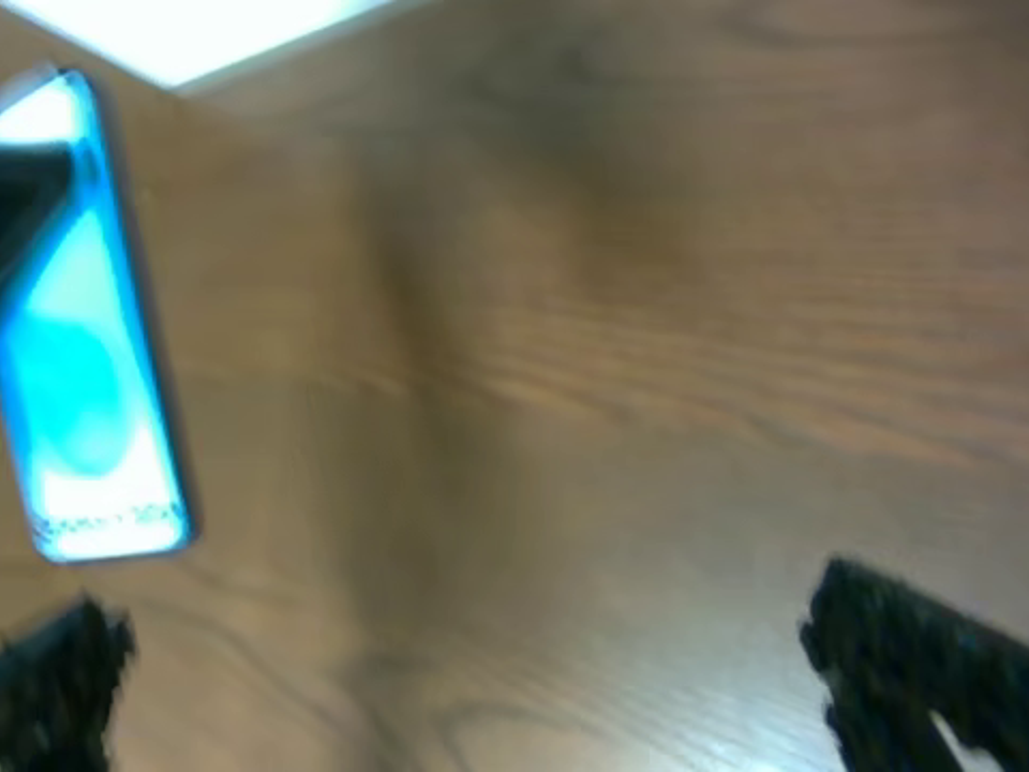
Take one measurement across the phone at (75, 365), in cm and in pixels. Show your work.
Real size: about 16.1 cm
Opposite edges: (14, 87), (118, 556)
Apparent size = sqrt((118 - 14)^2 + (556 - 87)^2) = 480 px
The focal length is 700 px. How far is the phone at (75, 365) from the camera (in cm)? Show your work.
Depth = focal length * real size / apparent size = 700 * 16.1 / 480 = 23.5 cm
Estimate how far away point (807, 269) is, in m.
0.366
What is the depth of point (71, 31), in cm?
81.8
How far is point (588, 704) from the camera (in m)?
0.405
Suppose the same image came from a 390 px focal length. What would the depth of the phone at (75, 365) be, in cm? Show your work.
Depth = focal length * real size / apparent size = 390 * 16.1 / 480 = 13.1 cm
